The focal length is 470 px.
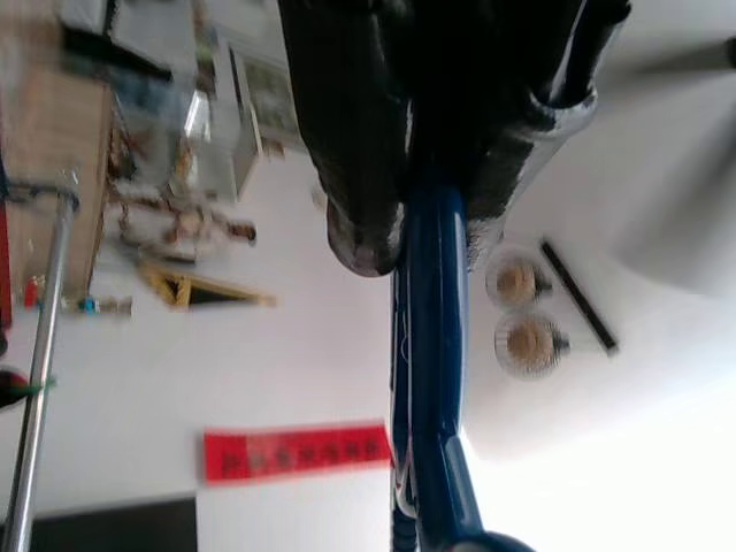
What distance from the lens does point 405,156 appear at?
0.065 meters

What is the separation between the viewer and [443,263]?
6.8 cm

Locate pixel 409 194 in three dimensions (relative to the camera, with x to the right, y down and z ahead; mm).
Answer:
(7, -12, 71)

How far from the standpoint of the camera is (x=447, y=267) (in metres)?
0.068

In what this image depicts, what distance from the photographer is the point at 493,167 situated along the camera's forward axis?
0.067m

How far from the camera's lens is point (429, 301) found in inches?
2.70

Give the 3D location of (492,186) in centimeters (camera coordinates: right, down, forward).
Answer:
(1.9, -1.3, 7.0)

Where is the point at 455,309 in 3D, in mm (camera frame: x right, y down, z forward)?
(13, 6, 68)

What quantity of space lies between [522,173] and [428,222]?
1.6cm

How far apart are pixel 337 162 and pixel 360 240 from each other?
0.017 m

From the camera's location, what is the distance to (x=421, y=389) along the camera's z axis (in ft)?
0.225

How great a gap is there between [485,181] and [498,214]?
10 millimetres

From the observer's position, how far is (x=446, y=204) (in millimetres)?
68

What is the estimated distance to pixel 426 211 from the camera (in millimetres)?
69

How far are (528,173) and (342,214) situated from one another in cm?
2.9

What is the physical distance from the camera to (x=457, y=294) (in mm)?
68
